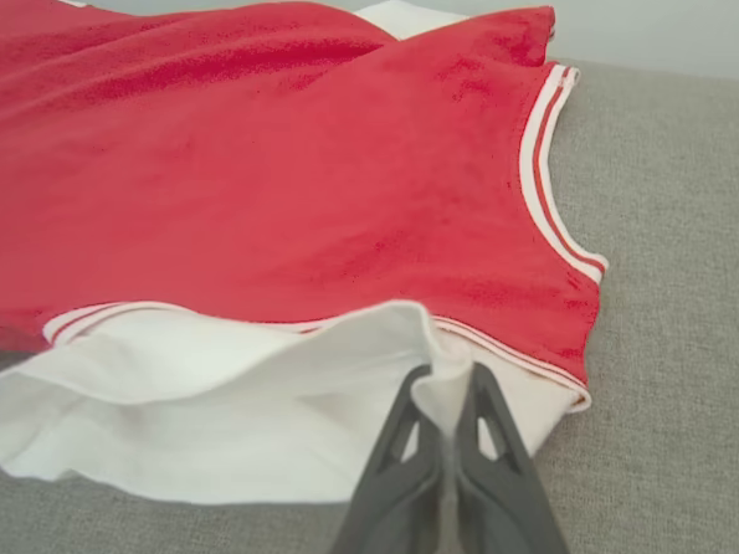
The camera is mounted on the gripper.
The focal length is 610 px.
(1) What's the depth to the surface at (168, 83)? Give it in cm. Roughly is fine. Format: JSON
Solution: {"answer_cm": 36}
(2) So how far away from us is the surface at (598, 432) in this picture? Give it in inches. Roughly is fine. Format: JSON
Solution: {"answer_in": 8}
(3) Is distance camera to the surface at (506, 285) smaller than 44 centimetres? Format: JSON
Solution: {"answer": true}
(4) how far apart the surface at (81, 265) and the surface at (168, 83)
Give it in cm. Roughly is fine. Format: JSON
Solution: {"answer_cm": 14}
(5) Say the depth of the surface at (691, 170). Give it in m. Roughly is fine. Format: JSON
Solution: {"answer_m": 0.30}
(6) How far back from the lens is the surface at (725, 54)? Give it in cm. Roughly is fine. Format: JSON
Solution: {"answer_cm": 50}
